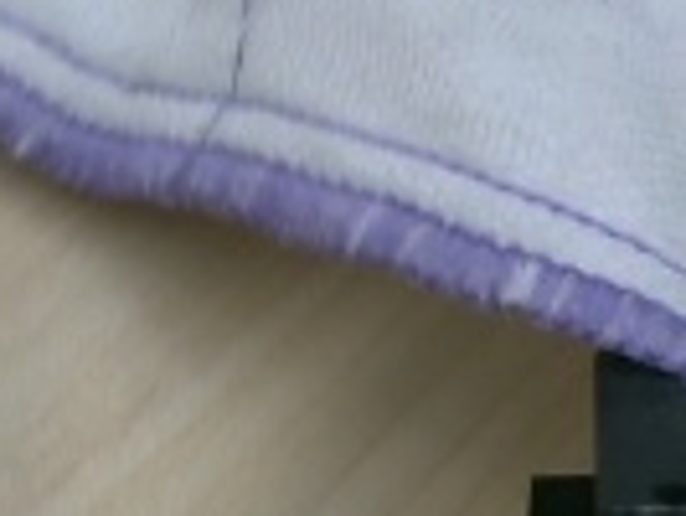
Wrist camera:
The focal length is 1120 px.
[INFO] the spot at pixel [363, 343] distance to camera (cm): 12.9
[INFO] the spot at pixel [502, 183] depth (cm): 9.4
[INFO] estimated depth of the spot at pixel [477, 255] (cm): 9.3
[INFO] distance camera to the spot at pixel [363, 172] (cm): 9.8
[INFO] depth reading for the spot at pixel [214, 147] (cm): 10.5
